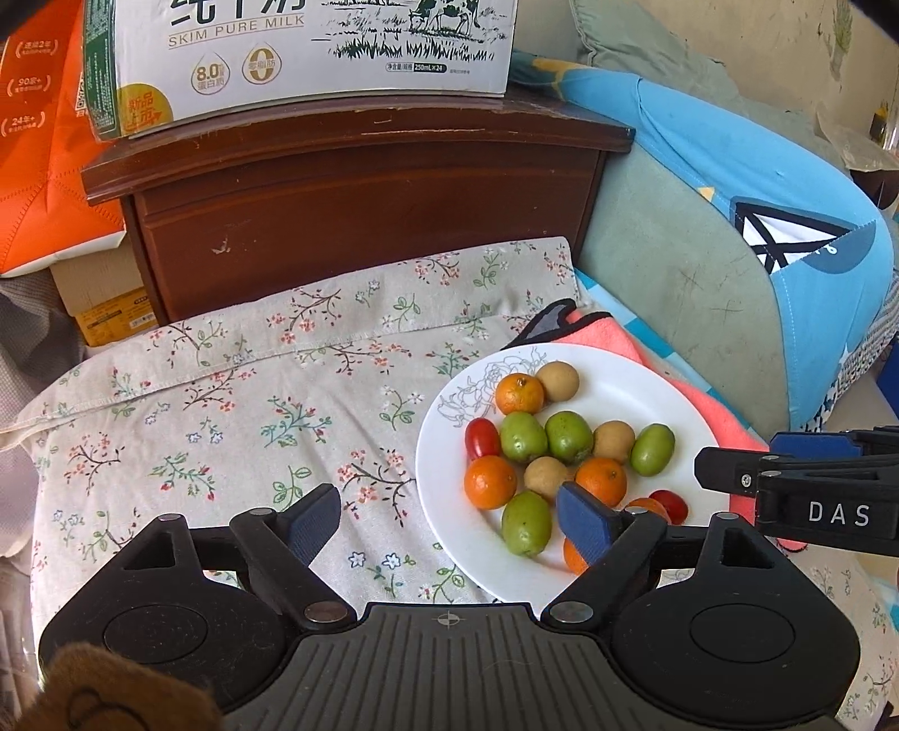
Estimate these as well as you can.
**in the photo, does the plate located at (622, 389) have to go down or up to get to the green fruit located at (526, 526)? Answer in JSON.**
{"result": "down"}

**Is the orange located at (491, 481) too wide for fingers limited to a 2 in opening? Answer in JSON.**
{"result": false}

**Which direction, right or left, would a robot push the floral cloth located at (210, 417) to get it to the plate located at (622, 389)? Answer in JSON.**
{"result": "right"}

